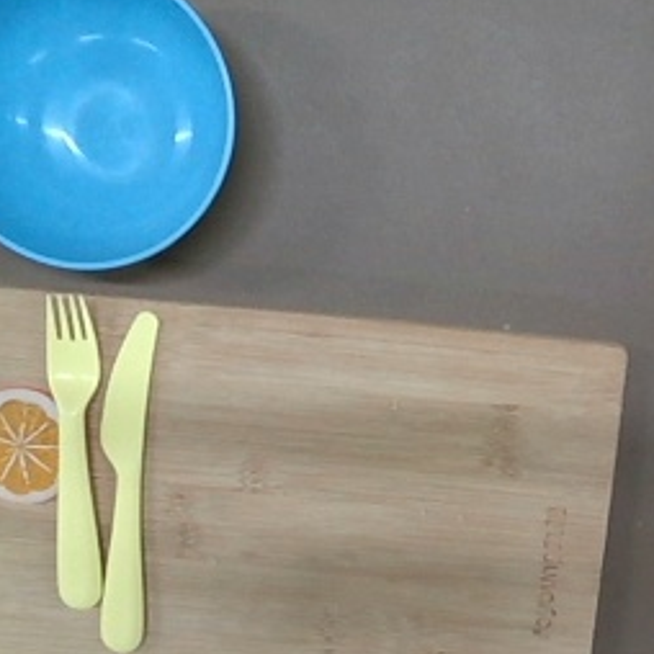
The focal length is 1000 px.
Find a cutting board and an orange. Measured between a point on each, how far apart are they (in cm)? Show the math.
Cutting board: pixel (379, 505), depth ≈ 49.8 cm
Orange: pixel (11, 449), depth ≈ 48.8 cm
Gap in the image plane ≈ 18.3 cm
Depth gap = 49.8 - 48.8 = 1.0 cm
Straight-line distance = √(gap in the image plane² + depth gap²) = √(18.3² + 1.0²) = 18.3 cm
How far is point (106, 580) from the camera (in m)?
0.501
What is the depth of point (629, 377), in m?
0.503
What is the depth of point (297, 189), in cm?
48.9
